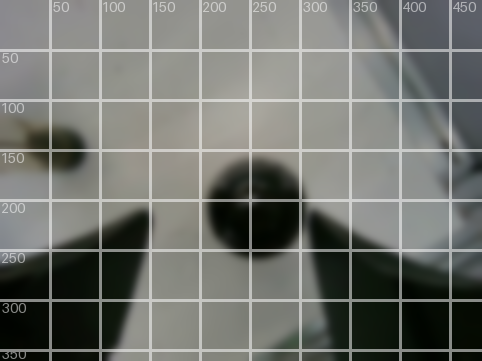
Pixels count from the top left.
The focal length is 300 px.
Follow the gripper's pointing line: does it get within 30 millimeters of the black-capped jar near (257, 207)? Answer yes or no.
Yes
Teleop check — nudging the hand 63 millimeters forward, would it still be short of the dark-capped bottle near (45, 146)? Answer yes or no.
Yes
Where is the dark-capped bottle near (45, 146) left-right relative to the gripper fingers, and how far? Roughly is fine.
Left 143 millimeters
